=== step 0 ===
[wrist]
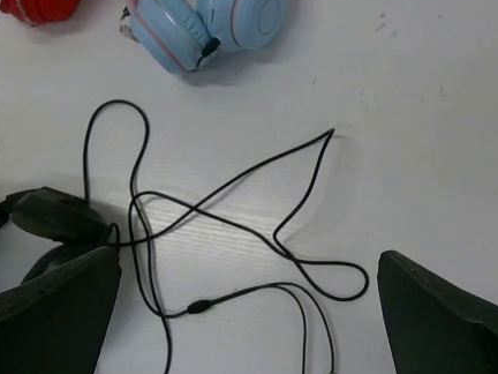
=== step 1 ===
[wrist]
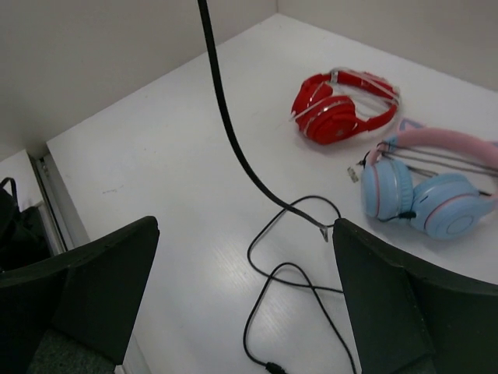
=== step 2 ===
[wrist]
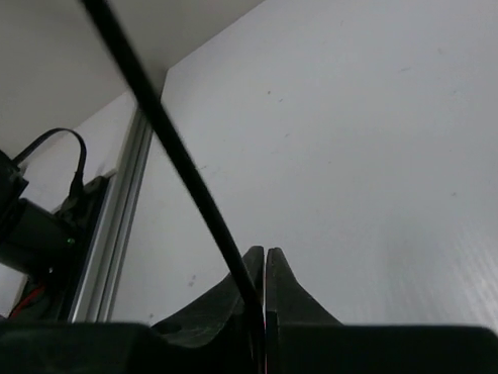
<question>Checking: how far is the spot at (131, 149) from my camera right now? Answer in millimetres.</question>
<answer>502</answer>
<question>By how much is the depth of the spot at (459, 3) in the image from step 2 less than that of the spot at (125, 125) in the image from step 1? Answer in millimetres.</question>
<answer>381</answer>
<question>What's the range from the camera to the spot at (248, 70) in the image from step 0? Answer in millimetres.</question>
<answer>451</answer>
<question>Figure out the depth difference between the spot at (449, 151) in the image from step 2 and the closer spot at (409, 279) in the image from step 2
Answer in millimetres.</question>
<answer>29</answer>
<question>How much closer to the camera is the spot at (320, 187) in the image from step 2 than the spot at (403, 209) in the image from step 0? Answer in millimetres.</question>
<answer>137</answer>
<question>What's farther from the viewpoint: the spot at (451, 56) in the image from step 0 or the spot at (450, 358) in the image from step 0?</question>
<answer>spot at (451, 56) in the image from step 0</answer>
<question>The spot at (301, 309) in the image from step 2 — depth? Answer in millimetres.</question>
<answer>85</answer>
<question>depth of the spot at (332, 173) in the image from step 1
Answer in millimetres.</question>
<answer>489</answer>
